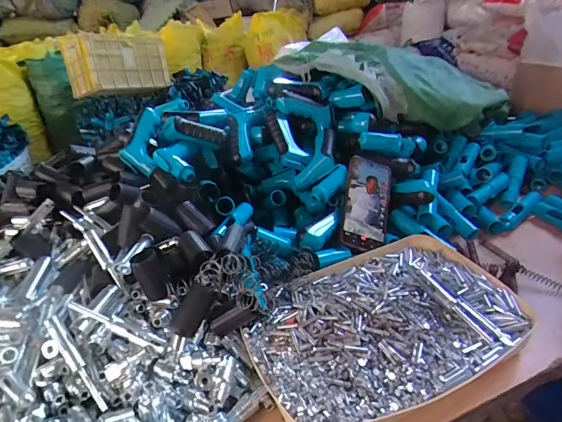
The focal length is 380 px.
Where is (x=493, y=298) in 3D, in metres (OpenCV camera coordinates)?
(0.284, 0.117, 0.506)

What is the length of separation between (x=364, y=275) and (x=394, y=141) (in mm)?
258

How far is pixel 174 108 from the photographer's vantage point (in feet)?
2.68

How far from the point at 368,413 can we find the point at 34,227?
2.143 feet

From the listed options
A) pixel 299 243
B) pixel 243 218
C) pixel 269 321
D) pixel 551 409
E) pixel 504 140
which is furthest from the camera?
pixel 504 140

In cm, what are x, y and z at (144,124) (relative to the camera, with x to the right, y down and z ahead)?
(-26.0, -16.4, 71.9)

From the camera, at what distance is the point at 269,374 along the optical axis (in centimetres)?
42.2

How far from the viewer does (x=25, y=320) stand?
491mm

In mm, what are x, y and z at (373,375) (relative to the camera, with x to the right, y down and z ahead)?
(101, 180, 413)

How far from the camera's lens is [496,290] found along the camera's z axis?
514mm

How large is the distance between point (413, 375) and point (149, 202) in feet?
1.50

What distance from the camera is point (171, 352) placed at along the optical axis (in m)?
0.45

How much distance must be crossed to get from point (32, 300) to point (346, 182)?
0.52 meters

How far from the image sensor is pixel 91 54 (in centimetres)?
222.1

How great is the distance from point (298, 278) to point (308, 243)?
63mm

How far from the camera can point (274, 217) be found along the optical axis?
2.376 feet

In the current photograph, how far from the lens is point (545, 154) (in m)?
0.87

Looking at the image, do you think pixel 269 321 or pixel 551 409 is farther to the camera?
pixel 551 409

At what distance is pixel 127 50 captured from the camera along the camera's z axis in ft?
7.70

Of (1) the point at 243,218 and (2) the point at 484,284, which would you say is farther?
(1) the point at 243,218

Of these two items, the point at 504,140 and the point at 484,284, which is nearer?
the point at 484,284

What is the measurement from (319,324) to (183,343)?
6.47 inches

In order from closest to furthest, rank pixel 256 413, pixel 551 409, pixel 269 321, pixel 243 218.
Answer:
1. pixel 256 413
2. pixel 269 321
3. pixel 243 218
4. pixel 551 409
